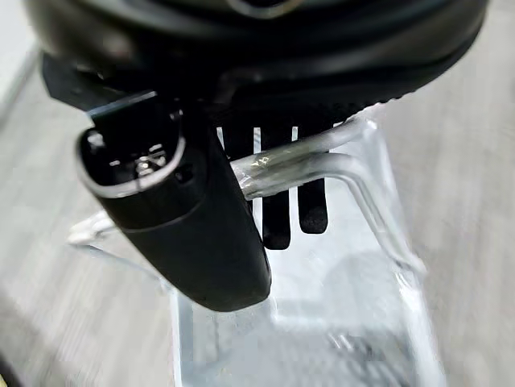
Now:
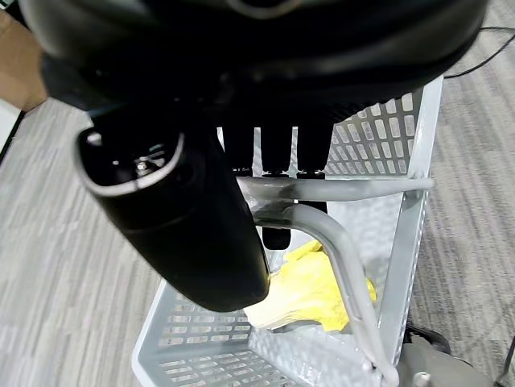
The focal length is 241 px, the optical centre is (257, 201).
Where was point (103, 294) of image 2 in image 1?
hidden
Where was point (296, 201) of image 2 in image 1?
moved
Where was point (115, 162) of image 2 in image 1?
on the gripper
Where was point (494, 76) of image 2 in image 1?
out of view
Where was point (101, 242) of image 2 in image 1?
hidden
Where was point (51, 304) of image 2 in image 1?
[66, 205]
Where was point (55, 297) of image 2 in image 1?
[71, 200]
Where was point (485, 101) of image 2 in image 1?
out of view
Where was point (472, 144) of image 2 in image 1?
out of view
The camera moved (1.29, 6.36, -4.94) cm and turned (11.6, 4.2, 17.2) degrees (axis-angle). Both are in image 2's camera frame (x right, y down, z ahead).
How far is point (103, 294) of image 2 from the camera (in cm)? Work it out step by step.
In image 1: hidden, so can't triangulate
Depth by eye ~ 103.9 cm
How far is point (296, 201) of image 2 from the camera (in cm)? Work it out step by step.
In image 1: it moved, so can't triangulate
Depth by eye ~ 10.1 cm
